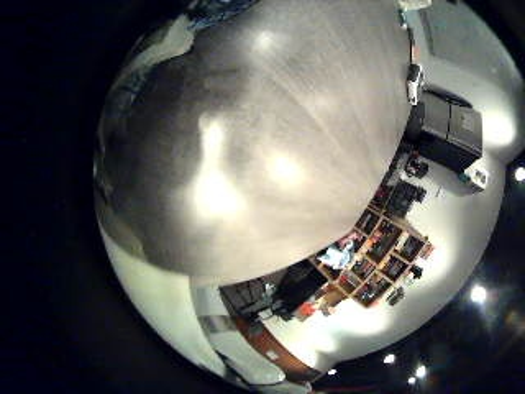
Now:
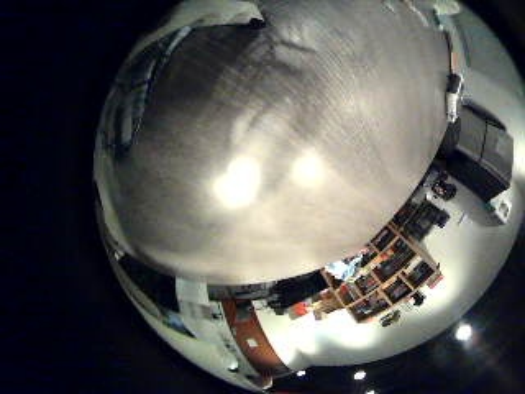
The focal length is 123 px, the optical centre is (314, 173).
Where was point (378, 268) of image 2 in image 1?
[370, 251]
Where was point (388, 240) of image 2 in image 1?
[373, 223]
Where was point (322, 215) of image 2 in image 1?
[325, 182]
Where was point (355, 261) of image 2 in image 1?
[347, 248]
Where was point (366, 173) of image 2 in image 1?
[351, 145]
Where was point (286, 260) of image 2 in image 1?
[299, 234]
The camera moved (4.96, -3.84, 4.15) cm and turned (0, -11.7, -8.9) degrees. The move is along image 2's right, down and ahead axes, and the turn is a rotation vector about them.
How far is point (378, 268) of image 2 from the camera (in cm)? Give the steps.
Match in image 1: (370, 251)
Lens distortion: too large to triangulate
Depth ≈ 148.1 cm
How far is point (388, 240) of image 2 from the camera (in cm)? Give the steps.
Match in image 1: (373, 223)
Lens distortion: too large to triangulate
Depth ≈ 164.5 cm
